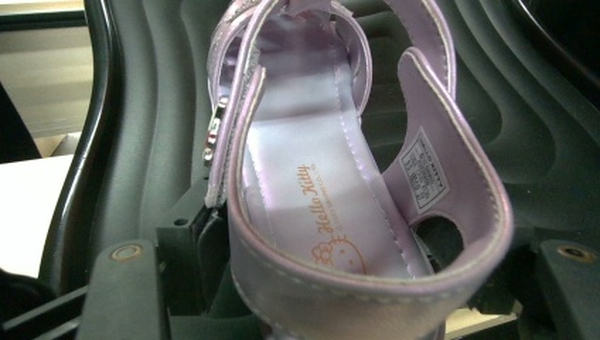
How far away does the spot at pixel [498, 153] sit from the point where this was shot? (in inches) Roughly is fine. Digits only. 6
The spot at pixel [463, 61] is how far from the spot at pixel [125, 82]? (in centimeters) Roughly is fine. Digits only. 19
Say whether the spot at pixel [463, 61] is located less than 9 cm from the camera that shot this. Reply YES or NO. NO
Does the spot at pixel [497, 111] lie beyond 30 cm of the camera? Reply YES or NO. NO
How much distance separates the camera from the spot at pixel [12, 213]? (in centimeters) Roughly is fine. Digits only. 30
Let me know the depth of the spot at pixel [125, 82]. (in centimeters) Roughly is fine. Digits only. 16
